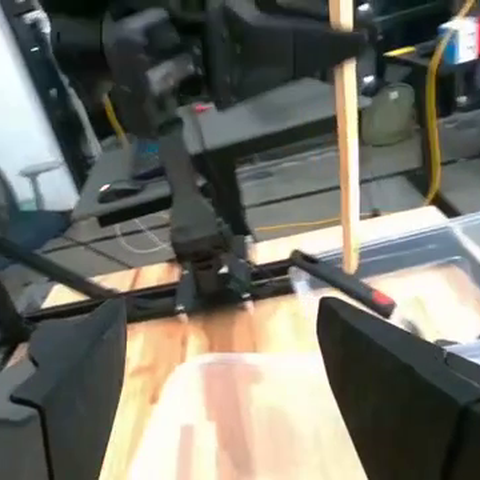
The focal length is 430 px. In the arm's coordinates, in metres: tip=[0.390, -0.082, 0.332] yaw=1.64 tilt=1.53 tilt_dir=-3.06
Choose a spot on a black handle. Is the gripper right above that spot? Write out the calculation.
Black handle: at (330, 274)
Spot straight below the gripper: below the picture
Error right in the picture ≈ 0.097 m
Error up in the picture ≈ 0.318 m
Picture right, in the arm's axes = (cos(yaw), sin(yaw)) = (cos(1.64), sin(1.64)) = (-0.069, 0.998)
Picture up, in the arm's axes = (-sin(yaw), cos(yaw)) = (-0.998, -0.069)
Move = error right × picture right + error up × picture up = 0.097 × (-0.069, 0.998) + 0.318 × (-0.998, -0.069) = (-0.324, 0.075) m
Goal = tip + move = (0.390, -0.082) + (-0.324, 0.075) = (0.066, -0.007) m
Distance to move = √((-0.324)² + 0.075²) = 0.333 m
Lined up (within 0.02 m)? 0.333 ≥ 0.02, so no
